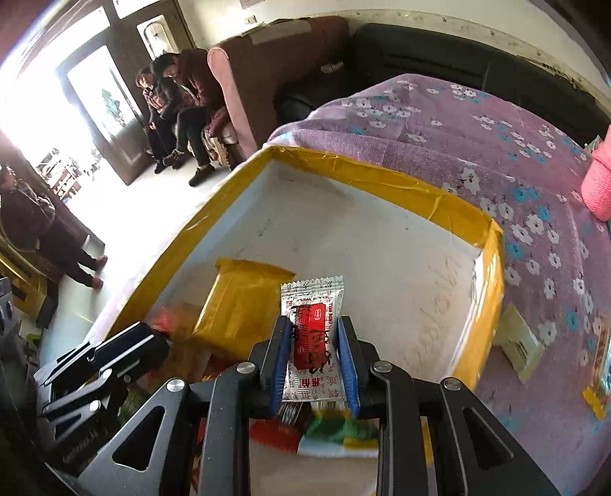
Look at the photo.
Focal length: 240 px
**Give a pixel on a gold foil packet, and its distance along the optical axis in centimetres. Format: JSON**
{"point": [244, 301], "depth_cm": 15}

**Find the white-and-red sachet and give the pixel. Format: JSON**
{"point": [313, 324]}

